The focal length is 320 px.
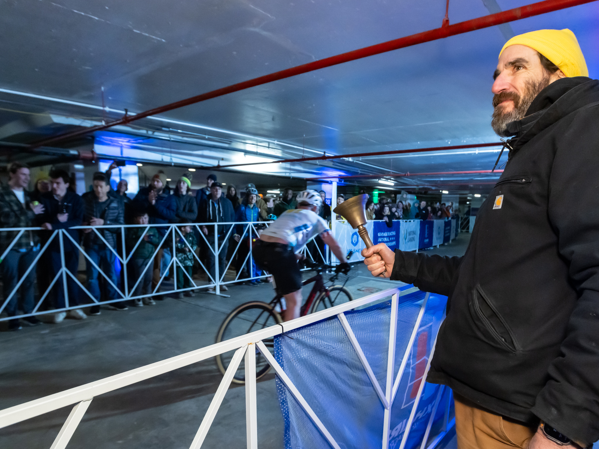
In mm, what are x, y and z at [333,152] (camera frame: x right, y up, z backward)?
(1016, 2123, -9495)

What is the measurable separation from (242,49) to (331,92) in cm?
157

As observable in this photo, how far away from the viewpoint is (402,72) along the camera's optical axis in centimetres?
382

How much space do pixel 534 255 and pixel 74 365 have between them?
4391mm

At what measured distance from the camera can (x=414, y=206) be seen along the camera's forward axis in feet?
49.6

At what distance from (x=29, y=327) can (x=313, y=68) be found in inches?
206

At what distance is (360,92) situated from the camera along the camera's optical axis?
456 cm

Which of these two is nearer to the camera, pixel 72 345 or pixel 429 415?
pixel 429 415

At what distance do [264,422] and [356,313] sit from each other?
67.9 inches

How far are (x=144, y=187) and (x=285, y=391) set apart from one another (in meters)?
6.01

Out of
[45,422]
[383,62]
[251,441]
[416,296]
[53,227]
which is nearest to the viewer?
[251,441]

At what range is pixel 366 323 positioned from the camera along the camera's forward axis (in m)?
1.68

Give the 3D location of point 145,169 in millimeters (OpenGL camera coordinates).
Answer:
(-4371, 1580, -9393)

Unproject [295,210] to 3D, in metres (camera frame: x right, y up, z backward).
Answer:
(-0.04, 0.16, -3.79)

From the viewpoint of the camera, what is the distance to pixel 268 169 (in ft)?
40.7

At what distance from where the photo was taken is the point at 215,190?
688 centimetres

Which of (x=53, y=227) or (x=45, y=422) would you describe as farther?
(x=53, y=227)

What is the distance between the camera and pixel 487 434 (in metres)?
1.06

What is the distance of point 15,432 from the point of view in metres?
2.59

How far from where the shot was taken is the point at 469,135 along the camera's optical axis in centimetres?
702

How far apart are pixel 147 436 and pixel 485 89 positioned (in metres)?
5.32

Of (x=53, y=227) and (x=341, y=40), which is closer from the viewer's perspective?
(x=341, y=40)

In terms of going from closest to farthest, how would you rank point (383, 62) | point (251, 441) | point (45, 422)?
point (251, 441)
point (45, 422)
point (383, 62)
